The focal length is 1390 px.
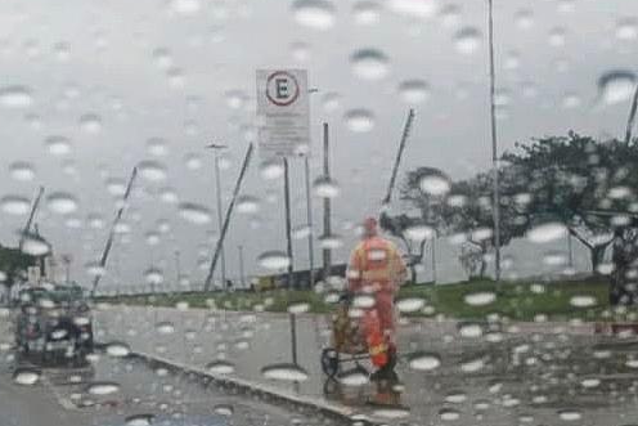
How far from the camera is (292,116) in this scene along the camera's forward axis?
25.2 feet

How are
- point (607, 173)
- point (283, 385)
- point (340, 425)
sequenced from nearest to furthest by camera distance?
point (607, 173)
point (340, 425)
point (283, 385)

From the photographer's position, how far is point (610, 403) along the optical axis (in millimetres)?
9637

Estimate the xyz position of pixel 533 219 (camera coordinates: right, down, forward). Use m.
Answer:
(1.23, 0.04, 8.02)

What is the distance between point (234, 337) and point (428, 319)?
2730mm

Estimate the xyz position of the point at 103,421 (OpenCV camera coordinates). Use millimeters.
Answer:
(-1665, 1610, 10789)

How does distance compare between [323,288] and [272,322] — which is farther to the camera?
[272,322]

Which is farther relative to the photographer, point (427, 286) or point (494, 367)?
point (494, 367)

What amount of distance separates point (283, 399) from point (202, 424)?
4.30ft

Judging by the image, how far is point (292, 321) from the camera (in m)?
12.5

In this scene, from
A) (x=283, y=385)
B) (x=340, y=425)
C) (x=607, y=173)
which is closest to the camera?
(x=607, y=173)

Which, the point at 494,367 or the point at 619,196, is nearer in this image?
the point at 619,196

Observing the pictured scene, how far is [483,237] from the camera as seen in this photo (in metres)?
8.37

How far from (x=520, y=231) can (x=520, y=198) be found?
190 mm

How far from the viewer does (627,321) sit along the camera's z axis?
1163cm

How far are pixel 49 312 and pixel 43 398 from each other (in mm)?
1788

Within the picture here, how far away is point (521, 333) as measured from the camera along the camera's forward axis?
12.5m

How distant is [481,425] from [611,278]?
1.46 m

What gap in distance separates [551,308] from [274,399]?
2413 millimetres

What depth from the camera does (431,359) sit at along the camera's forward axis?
12.0m

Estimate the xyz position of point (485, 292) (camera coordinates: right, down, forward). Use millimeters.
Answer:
(1086, 520, 9078)

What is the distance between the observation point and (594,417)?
9.09 metres

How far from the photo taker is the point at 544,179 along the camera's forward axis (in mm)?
8269
